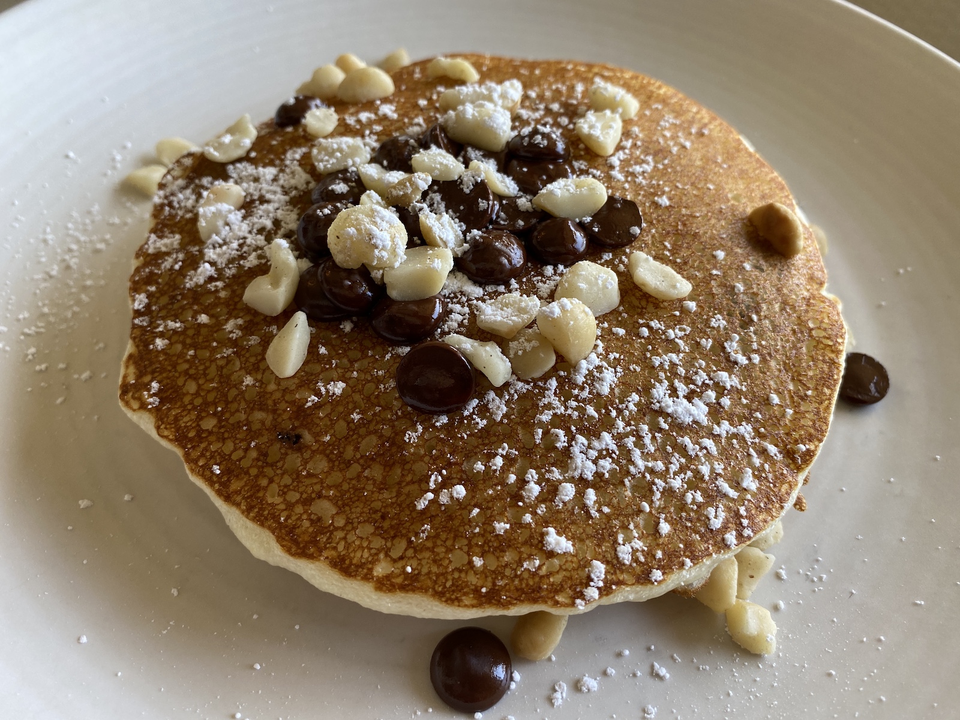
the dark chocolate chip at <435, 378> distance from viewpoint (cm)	13
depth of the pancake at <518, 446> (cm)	13
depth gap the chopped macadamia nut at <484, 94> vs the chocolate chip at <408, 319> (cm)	3
